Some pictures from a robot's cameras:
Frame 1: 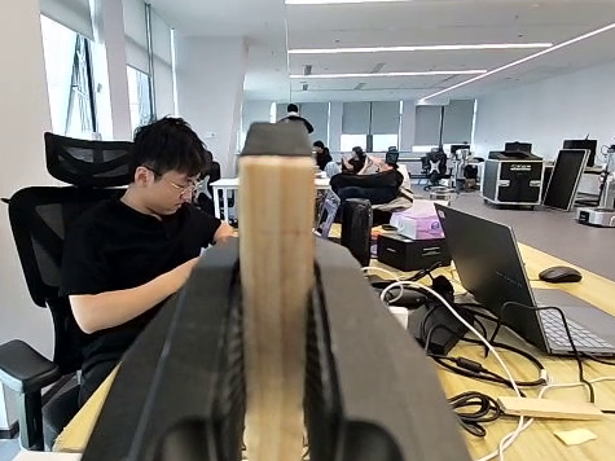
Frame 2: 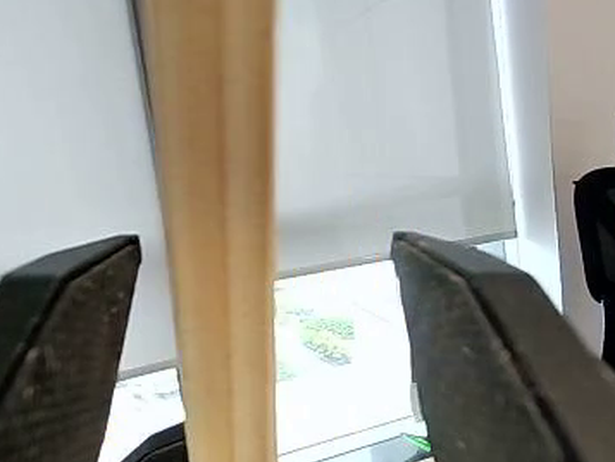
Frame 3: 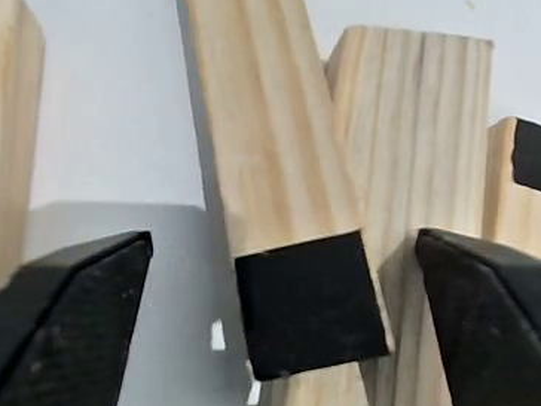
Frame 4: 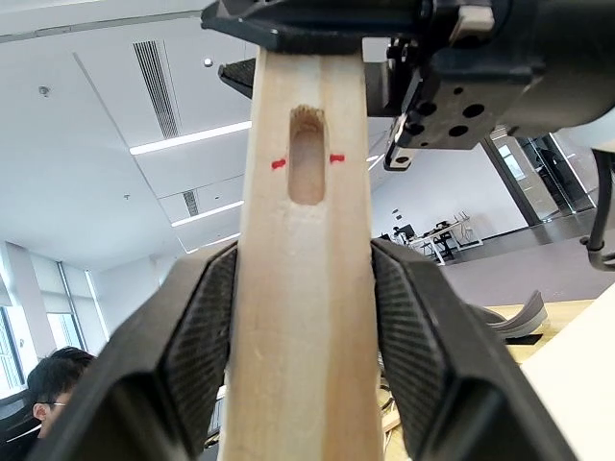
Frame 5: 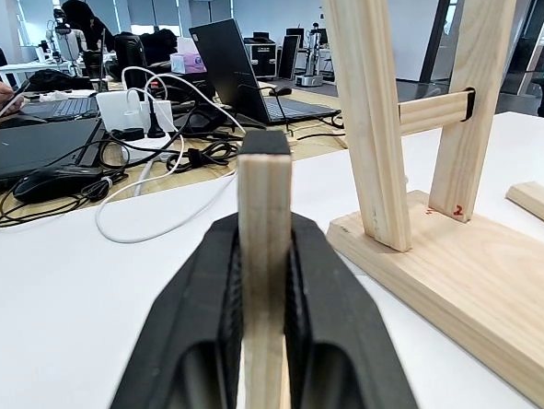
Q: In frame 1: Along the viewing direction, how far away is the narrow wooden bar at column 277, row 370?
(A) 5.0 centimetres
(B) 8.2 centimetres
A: B
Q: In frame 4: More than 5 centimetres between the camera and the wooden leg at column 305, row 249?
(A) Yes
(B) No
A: A
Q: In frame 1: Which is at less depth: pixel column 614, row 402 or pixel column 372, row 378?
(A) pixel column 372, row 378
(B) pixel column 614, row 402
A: A
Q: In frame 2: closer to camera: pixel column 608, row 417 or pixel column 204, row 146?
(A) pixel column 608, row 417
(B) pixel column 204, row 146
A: A
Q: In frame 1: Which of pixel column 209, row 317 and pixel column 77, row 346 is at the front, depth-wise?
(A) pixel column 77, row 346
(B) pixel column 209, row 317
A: B
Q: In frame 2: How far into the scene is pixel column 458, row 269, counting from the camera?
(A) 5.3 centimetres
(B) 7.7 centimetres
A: B
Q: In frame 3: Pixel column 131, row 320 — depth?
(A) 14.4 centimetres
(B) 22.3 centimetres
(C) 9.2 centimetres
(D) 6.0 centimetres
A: C
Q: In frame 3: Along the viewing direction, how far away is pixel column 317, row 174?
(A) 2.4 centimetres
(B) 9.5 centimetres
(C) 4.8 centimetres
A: B
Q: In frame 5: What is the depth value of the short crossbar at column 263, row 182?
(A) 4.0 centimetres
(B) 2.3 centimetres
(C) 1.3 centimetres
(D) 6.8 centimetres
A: D
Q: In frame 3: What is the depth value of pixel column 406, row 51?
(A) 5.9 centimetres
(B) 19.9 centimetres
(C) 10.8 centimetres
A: C
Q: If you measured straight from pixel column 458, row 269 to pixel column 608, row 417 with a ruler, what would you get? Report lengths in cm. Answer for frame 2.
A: 2.5 centimetres
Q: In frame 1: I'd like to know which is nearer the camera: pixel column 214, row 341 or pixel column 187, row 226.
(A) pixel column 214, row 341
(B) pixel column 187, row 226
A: A
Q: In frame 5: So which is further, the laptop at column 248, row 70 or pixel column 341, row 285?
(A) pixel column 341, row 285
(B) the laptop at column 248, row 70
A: B
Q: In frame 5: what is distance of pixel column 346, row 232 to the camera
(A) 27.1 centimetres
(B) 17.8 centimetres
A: A
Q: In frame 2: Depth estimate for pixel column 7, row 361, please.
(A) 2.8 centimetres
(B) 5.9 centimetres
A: B
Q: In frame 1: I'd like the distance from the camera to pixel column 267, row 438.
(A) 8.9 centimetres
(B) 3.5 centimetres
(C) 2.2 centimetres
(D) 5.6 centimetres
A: A
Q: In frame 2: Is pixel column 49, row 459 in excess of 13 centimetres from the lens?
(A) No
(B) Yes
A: A
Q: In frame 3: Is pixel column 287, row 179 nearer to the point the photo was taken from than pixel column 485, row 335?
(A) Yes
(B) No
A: B
